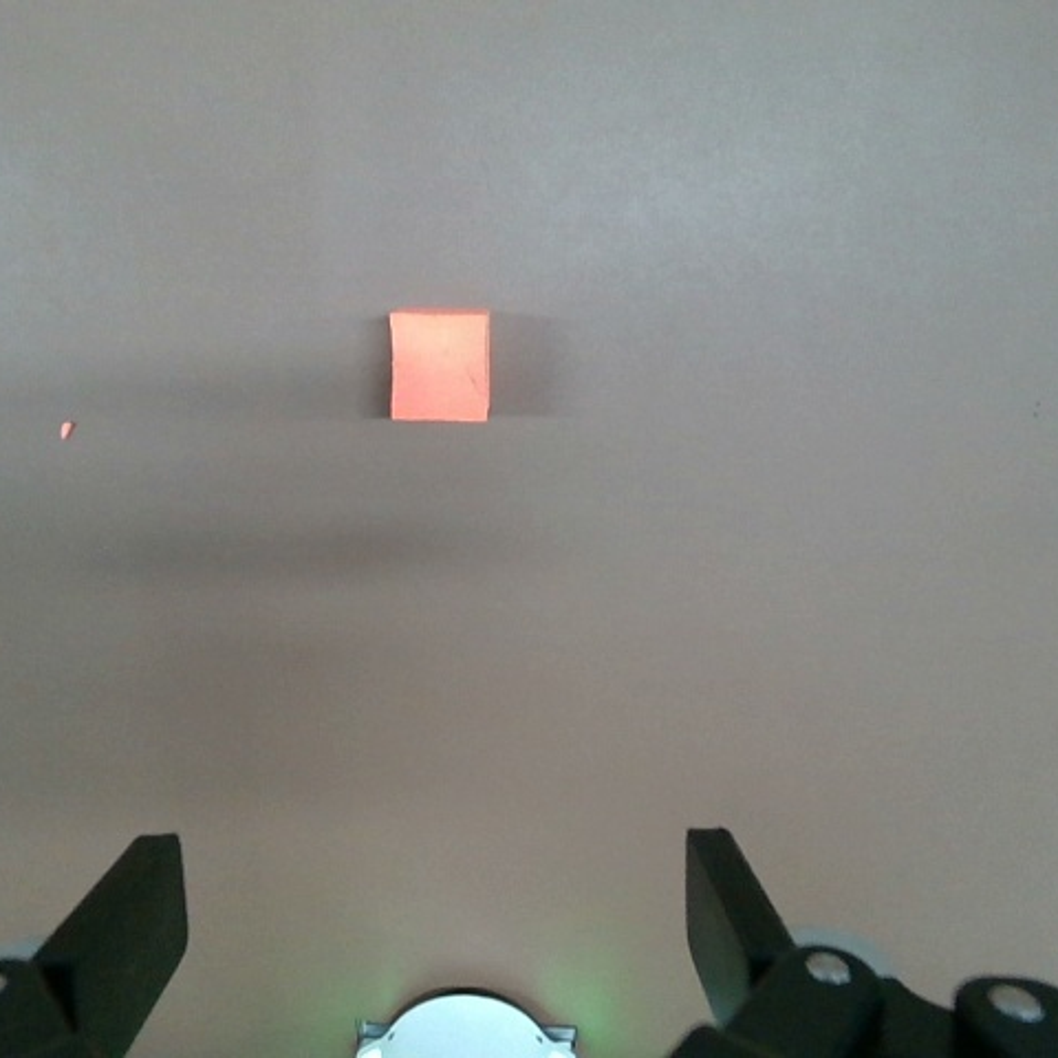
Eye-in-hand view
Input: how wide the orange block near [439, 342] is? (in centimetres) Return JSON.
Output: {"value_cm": 5.9}
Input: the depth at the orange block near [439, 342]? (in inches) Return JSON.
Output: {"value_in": 20.8}
